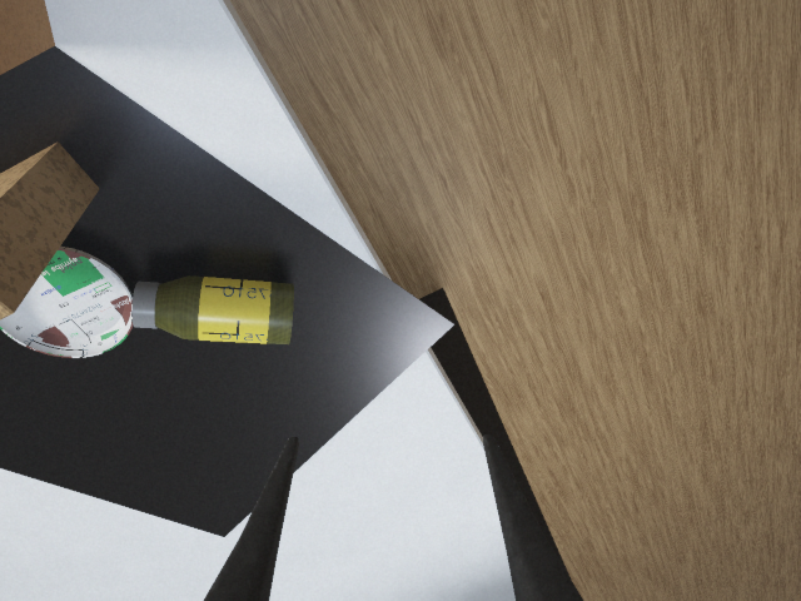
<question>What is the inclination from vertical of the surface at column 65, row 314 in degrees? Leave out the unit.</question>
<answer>90</answer>
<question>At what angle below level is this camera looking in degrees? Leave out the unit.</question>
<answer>54</answer>
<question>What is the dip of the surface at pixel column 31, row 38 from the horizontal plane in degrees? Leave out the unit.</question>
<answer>90</answer>
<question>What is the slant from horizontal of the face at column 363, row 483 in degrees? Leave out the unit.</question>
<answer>0</answer>
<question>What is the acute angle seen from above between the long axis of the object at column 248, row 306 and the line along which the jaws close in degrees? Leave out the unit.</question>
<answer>12</answer>
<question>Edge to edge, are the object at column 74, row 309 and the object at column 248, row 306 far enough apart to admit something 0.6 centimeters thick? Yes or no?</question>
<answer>No.</answer>
